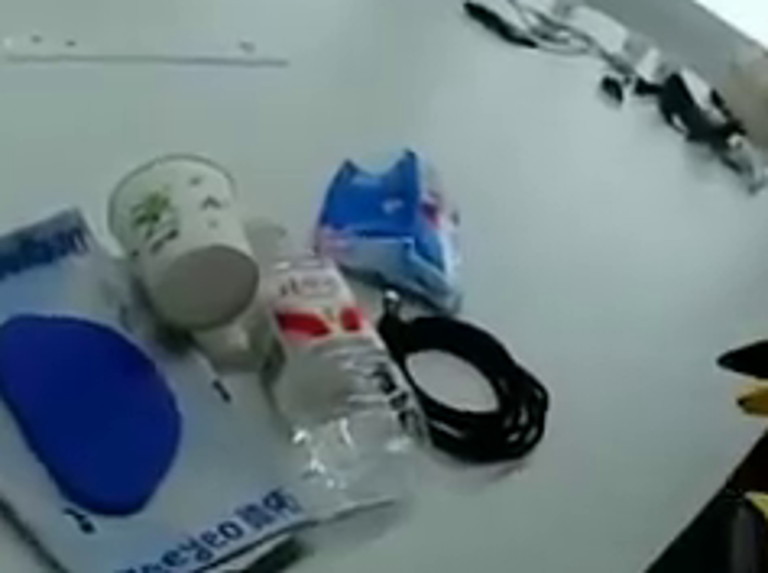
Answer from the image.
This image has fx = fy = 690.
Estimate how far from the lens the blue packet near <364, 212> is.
About 50.8 cm
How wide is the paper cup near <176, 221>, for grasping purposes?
About 5.9 cm
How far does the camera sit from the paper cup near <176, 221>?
About 33.1 cm
